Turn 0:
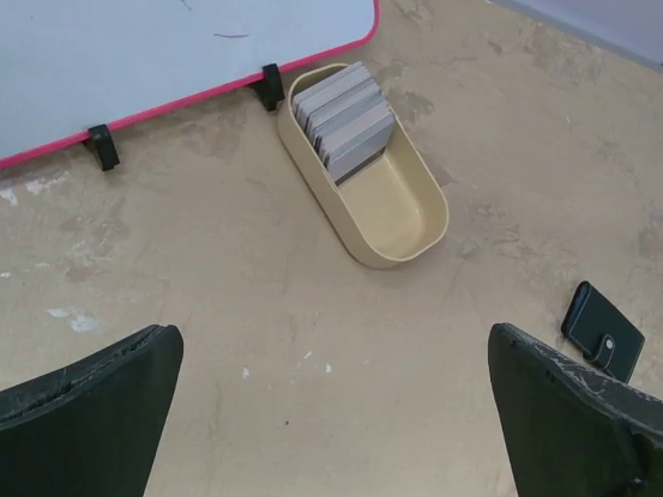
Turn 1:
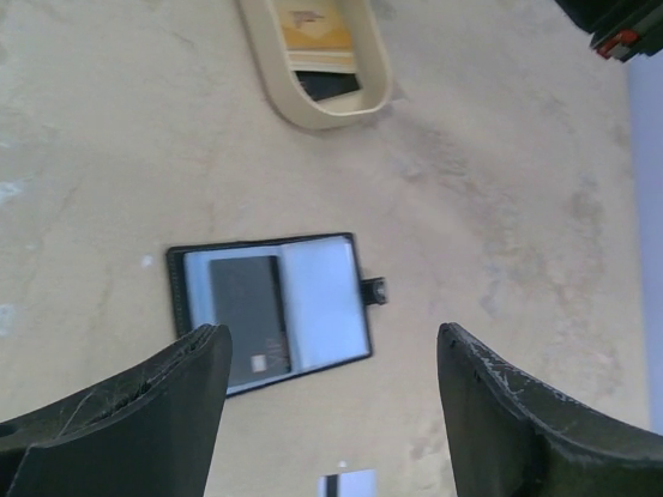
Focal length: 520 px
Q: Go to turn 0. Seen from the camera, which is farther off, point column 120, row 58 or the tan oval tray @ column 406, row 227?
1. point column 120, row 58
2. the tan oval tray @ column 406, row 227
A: 2
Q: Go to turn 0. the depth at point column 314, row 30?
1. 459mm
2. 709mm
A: 1
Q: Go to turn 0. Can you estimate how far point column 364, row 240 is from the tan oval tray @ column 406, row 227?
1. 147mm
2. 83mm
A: 2
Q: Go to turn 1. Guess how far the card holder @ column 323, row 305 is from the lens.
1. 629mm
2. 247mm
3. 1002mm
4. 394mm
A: 4
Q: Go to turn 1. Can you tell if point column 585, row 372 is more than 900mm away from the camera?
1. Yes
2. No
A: 2
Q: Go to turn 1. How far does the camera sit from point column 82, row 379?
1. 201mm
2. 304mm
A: 2
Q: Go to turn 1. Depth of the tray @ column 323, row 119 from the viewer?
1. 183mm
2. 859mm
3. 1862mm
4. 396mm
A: 4
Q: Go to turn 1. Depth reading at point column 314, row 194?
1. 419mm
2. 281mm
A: 1
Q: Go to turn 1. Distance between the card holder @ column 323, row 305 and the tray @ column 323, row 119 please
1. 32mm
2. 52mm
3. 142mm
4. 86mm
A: 3
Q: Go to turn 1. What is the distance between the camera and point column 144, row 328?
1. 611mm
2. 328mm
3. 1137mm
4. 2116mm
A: 2
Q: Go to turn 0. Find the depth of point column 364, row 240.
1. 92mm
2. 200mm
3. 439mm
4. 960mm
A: 3
